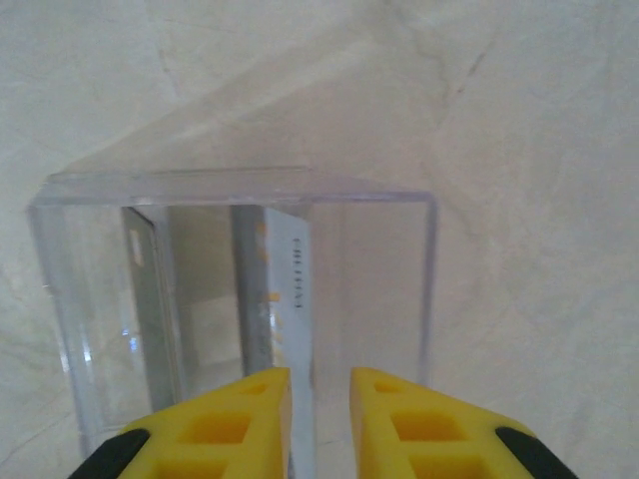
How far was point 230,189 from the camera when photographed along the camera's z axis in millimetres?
141

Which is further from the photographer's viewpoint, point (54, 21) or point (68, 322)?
point (68, 322)

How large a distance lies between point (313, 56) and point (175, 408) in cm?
12.1

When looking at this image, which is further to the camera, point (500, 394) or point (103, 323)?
point (500, 394)

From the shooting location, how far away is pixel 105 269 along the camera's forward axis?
14.8 centimetres

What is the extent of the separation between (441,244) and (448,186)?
0.025m

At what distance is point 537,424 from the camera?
201mm

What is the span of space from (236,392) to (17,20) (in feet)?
0.446

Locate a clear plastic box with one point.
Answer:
(399, 259)

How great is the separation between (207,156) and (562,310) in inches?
6.88

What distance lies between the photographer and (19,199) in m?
0.137

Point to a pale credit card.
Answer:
(290,289)

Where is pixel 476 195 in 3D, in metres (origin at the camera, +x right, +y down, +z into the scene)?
(0.067, -0.019, 0.163)

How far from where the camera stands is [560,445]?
0.207 m

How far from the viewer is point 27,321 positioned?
0.488 feet

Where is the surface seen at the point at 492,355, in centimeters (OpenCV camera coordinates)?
(8.5, 5.5, 18.5)

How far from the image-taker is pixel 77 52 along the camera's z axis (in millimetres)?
129

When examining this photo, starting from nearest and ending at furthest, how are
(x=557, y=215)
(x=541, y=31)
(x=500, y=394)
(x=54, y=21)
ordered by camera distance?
(x=54, y=21) < (x=541, y=31) < (x=557, y=215) < (x=500, y=394)

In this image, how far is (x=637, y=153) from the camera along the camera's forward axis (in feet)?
0.555
